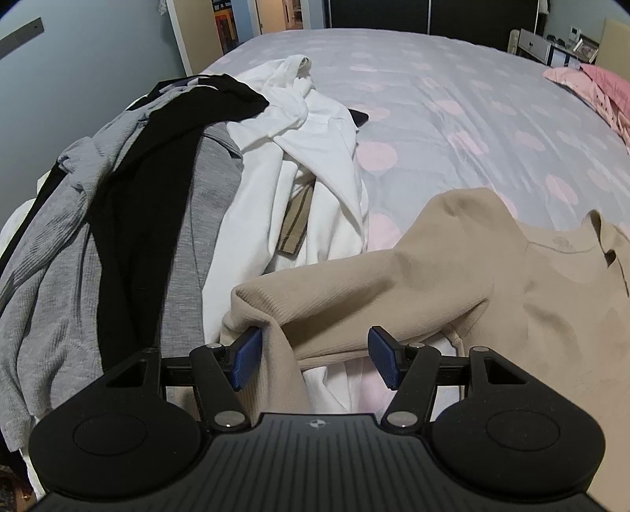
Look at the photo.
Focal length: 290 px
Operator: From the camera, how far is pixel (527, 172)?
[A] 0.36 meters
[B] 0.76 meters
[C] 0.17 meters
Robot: [A]
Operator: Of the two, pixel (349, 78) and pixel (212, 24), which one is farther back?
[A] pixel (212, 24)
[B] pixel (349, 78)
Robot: [A]
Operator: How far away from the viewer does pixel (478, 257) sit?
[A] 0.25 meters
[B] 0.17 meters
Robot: [A]
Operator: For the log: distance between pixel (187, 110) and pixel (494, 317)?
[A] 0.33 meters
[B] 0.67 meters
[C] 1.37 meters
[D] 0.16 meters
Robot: [A]
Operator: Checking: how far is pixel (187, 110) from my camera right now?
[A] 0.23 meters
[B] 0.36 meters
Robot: [A]
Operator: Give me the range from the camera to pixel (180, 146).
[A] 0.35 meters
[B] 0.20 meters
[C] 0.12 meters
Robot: [B]
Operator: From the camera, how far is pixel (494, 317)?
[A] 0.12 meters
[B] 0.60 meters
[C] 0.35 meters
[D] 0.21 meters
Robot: [D]
